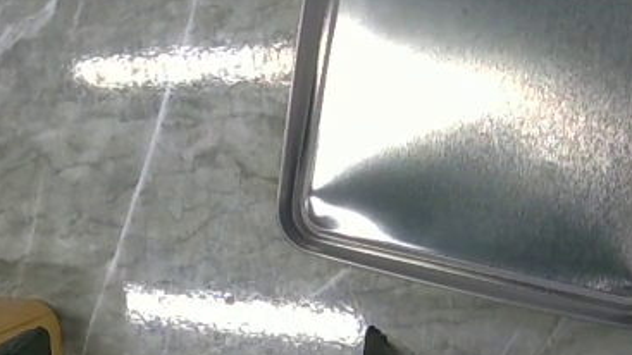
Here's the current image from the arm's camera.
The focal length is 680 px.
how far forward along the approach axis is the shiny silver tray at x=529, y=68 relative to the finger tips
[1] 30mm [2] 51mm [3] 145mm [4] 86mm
4

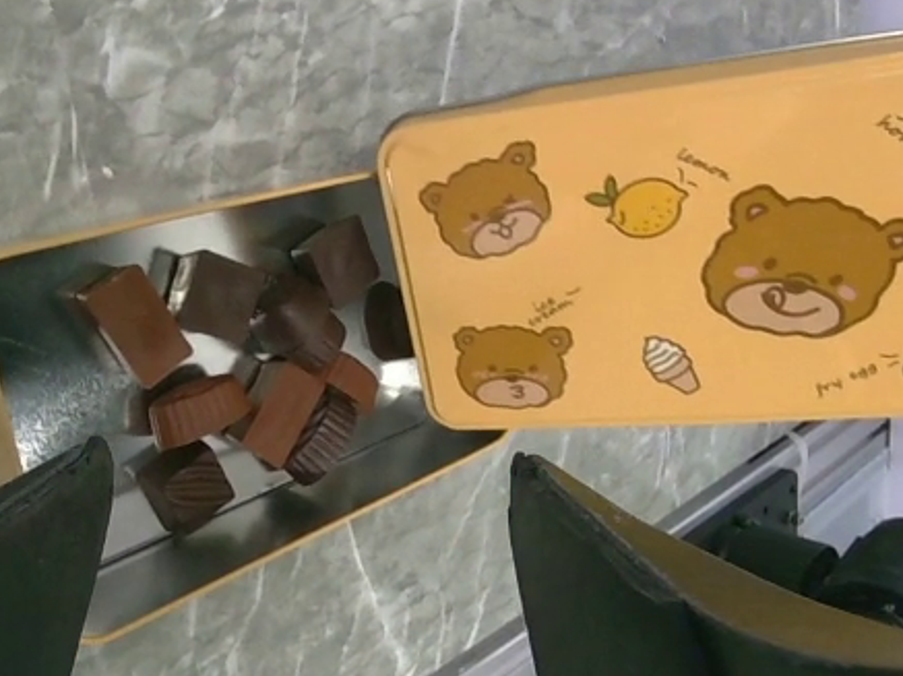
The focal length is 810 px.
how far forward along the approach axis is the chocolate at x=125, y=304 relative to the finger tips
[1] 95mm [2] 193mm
1

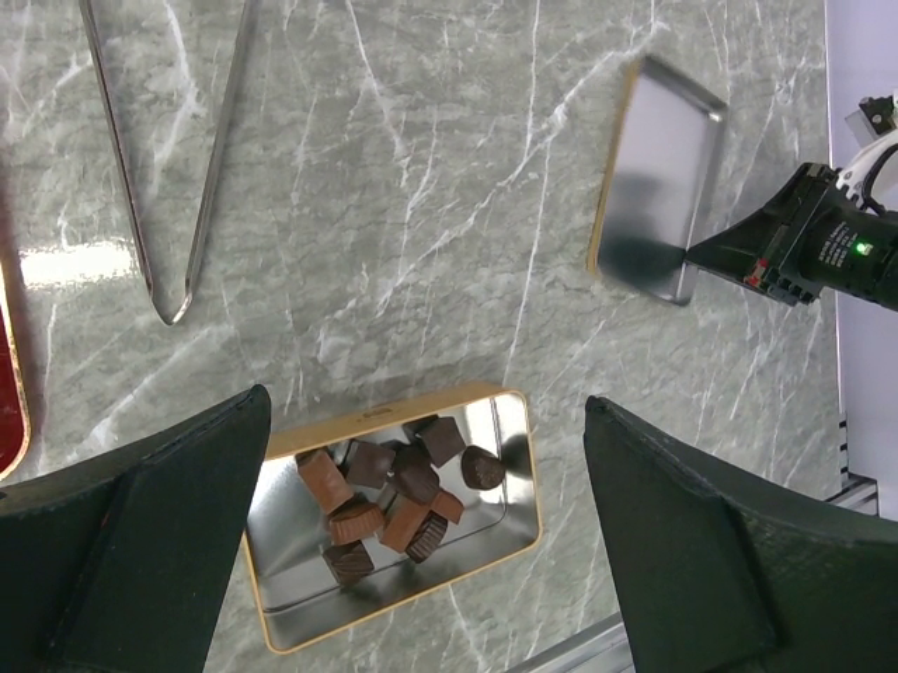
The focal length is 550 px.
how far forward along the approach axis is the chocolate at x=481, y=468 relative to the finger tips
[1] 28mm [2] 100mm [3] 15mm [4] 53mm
2

